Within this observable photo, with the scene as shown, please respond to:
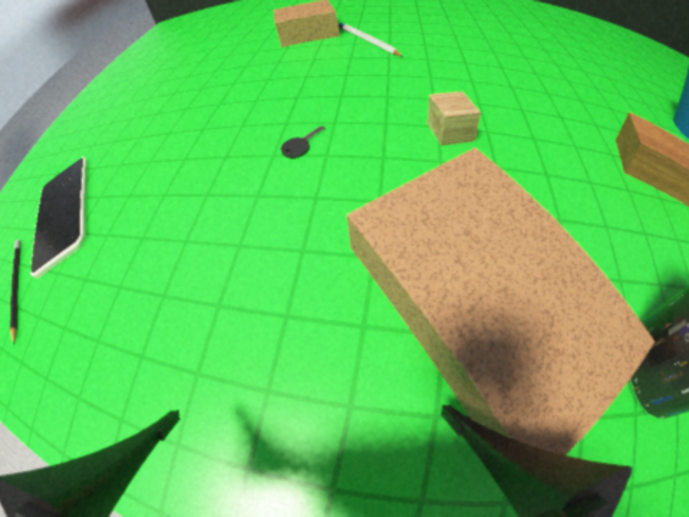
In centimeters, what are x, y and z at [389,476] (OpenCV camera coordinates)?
(2.4, 10.2, 13.6)

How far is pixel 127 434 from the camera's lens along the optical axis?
148 mm

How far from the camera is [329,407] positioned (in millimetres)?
156

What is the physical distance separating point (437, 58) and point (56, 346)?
456 mm

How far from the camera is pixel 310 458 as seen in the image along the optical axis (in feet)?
0.467

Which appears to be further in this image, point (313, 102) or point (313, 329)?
point (313, 102)

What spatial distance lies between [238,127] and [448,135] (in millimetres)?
183

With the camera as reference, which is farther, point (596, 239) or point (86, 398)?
point (596, 239)

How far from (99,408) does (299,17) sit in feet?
1.465

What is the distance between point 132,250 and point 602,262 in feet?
1.101

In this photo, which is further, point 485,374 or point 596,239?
point 596,239

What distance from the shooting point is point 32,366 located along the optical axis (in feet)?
0.556

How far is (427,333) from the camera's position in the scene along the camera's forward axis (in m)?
0.151

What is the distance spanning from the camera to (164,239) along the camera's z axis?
0.722 ft

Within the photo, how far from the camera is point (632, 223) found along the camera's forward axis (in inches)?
7.64

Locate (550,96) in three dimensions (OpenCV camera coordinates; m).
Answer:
(0.219, -0.164, 0.277)

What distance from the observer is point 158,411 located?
0.156 m

